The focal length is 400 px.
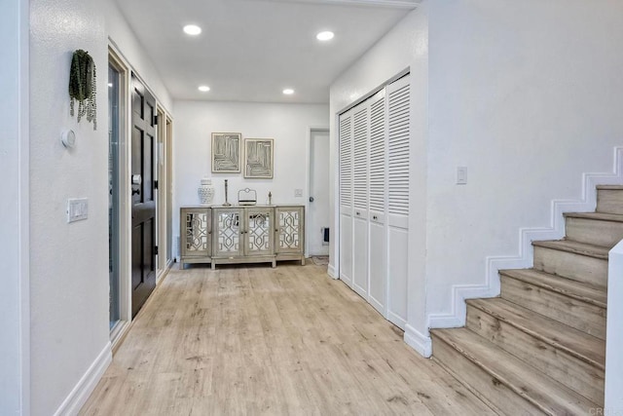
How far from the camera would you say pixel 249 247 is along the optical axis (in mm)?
5258

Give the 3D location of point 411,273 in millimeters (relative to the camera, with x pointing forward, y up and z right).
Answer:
(2736, -451, 690)

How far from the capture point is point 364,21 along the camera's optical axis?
9.81 feet

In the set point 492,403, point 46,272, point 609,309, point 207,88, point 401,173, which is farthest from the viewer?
point 207,88

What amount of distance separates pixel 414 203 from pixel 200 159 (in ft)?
12.5

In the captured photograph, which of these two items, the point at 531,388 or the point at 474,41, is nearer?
the point at 531,388

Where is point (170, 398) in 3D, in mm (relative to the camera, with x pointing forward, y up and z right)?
(2014, -971, -716)

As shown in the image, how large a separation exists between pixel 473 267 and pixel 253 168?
384 cm

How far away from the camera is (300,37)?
3.31m

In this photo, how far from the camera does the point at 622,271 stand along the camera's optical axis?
1.30m

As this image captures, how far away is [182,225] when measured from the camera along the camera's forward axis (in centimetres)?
507

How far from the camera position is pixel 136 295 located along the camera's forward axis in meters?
3.28

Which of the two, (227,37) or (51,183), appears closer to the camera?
(51,183)

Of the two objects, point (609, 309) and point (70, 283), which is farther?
point (70, 283)

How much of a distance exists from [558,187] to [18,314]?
9.89 ft

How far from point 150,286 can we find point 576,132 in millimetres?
3765

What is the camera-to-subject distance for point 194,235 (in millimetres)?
5129

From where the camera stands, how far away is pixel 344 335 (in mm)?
2904

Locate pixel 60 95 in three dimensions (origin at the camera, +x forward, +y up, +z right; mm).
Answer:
(1736, 491, -1100)

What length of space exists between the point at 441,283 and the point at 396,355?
21.7 inches

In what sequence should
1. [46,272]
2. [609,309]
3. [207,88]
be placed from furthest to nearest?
[207,88] → [46,272] → [609,309]

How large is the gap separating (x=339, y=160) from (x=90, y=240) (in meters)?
2.93

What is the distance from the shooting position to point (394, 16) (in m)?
2.85
